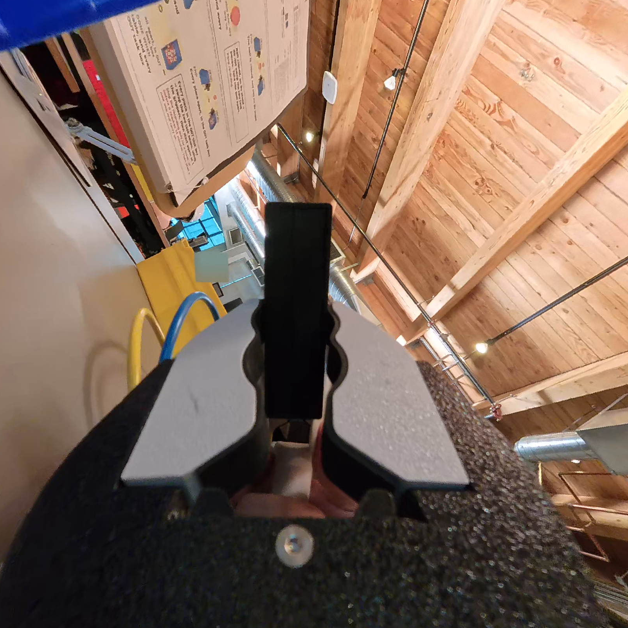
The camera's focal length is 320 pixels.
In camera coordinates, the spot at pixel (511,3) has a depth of 91.0 inches.
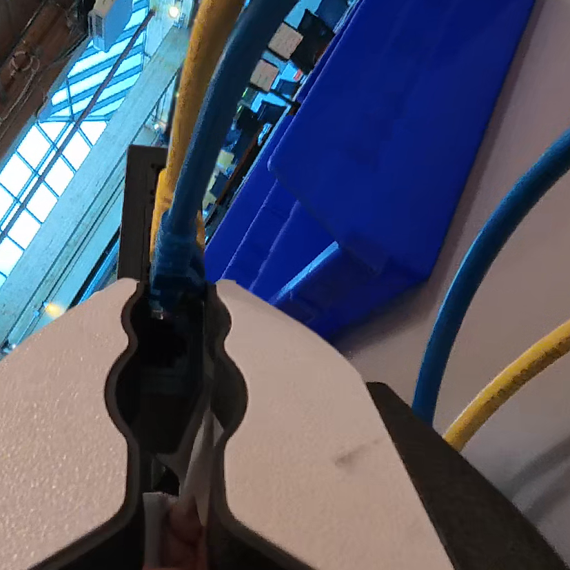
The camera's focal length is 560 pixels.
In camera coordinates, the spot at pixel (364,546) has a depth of 2.7 inches.
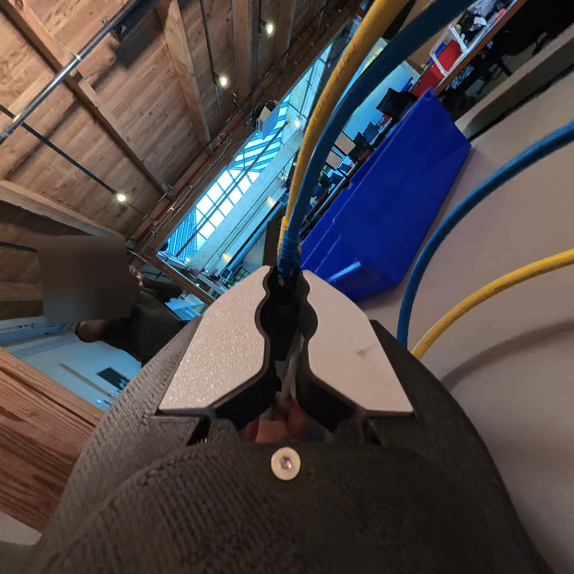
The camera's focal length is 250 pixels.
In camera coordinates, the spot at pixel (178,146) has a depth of 180.1 inches.
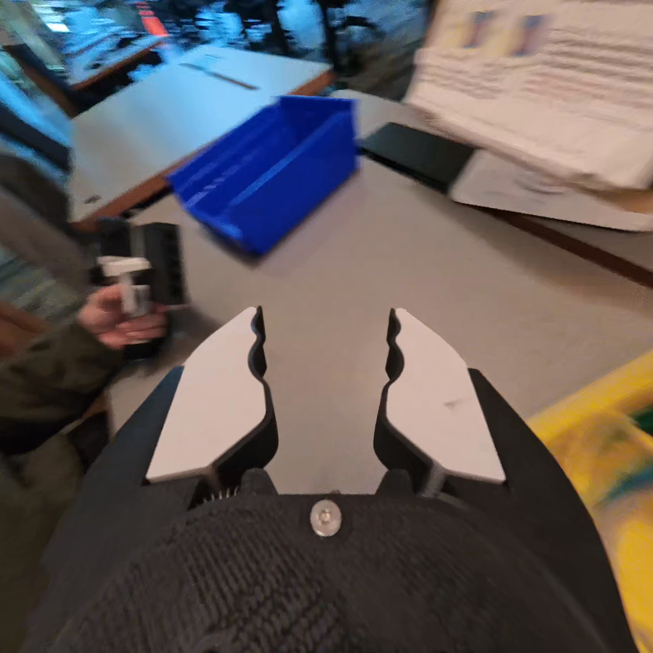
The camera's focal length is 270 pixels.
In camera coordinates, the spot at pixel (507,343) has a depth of 11.1 inches.
